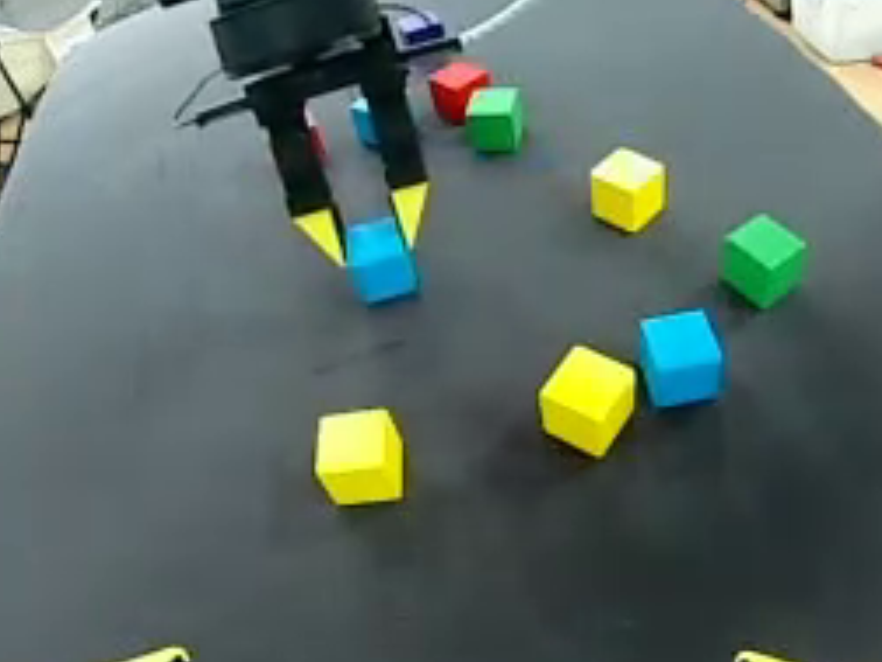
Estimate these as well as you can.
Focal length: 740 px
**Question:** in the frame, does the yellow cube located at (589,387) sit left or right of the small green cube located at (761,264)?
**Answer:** left

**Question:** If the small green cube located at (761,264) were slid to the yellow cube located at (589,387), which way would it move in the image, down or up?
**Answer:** down

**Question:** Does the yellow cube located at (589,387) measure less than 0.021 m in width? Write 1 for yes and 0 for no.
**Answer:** 0

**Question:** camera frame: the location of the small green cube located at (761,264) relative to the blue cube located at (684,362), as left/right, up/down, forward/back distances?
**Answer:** right by 0.049 m, up by 0.049 m and forward by 0.025 m

